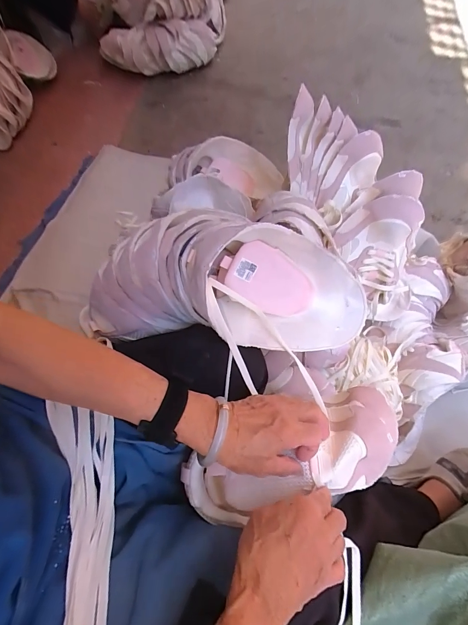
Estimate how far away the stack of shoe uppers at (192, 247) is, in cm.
40.2
